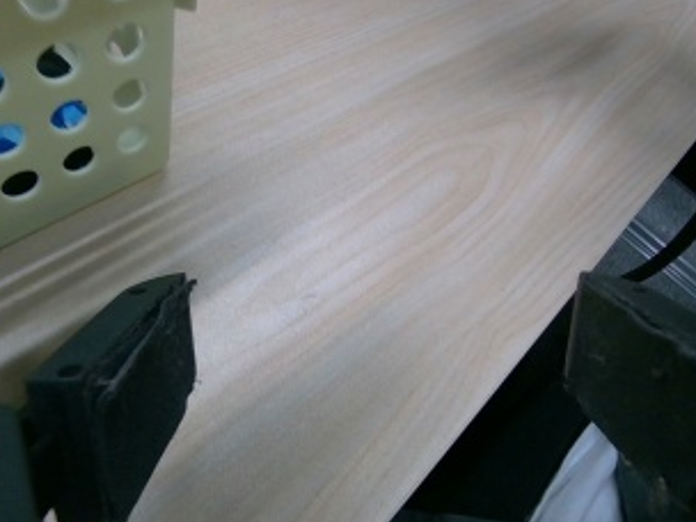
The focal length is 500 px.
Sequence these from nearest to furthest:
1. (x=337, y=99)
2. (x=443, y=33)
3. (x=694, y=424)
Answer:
(x=694, y=424) < (x=337, y=99) < (x=443, y=33)

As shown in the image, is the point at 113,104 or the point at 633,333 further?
the point at 113,104

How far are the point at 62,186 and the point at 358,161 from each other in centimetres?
9.8

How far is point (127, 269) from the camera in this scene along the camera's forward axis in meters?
0.137

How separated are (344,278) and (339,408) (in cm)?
4.1

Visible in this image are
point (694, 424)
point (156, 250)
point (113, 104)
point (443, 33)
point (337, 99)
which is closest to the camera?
point (694, 424)

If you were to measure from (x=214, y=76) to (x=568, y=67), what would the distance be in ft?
0.623

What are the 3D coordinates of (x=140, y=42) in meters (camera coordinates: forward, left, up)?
(0.111, 0.047, 0.049)

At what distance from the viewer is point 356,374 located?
0.459 feet

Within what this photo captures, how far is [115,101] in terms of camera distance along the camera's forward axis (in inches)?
4.84

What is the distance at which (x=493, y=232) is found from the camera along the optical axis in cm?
18.5

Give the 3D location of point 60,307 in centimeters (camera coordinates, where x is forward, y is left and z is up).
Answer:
(12.7, 7.4, -1.2)

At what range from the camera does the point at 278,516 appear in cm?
11.6

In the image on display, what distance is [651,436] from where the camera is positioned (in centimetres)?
7.1

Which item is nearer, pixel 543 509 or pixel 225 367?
pixel 225 367

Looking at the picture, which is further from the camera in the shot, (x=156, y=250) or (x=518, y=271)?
(x=518, y=271)

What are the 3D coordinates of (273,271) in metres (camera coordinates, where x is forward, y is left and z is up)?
(0.150, 0.022, -0.003)

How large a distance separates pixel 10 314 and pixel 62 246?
23mm

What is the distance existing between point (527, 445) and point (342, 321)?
4.75 inches

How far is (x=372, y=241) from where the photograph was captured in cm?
16.6

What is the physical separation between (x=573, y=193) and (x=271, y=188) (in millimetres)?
129

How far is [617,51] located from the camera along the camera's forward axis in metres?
0.291

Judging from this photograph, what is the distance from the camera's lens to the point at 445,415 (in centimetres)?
14.1
